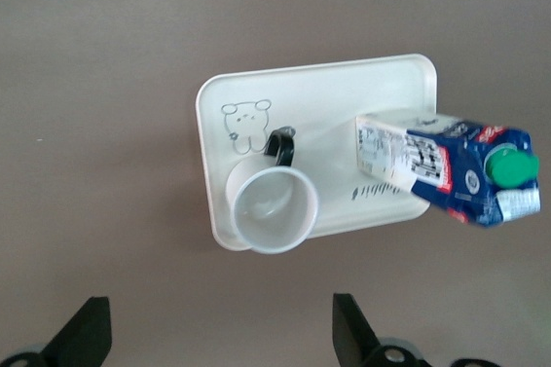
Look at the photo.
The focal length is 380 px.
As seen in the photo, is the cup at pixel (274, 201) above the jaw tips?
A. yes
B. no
A

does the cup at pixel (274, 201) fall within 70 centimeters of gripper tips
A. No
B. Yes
B

